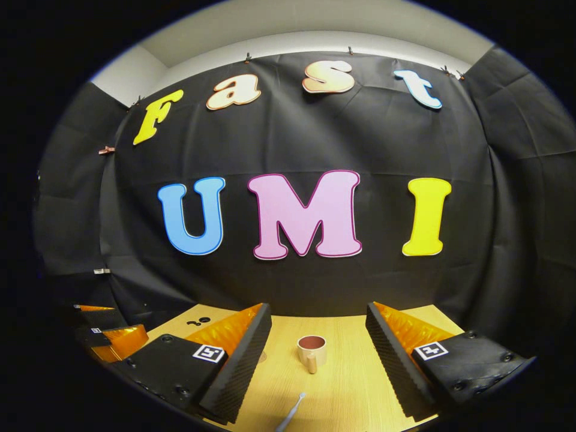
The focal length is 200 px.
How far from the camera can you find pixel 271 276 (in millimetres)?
633

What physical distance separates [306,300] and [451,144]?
87.7 cm

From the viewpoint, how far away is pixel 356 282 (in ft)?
1.916

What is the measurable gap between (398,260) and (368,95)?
693 millimetres

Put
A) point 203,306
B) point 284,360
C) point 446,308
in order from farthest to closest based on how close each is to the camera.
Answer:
point 203,306 > point 446,308 > point 284,360

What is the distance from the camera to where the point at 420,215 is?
520 millimetres

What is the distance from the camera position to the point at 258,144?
0.600 metres

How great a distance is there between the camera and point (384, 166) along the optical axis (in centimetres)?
54.1

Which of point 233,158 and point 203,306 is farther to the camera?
point 203,306

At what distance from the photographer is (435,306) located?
0.530 m

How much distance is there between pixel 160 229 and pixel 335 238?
0.689m

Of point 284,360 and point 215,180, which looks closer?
point 284,360

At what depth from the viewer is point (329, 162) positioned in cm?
57.2

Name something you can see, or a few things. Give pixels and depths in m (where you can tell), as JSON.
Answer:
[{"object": "pale toothbrush", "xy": [291, 413]}, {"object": "beige cup", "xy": [311, 351], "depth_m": 0.343}]

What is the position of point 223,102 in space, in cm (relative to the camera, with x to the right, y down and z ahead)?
(-28.1, -51.8, 62.1)

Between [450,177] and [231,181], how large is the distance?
0.776 metres

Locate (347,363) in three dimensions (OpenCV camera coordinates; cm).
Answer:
(13.9, 45.3, 35.4)

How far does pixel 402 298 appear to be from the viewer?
55.8cm
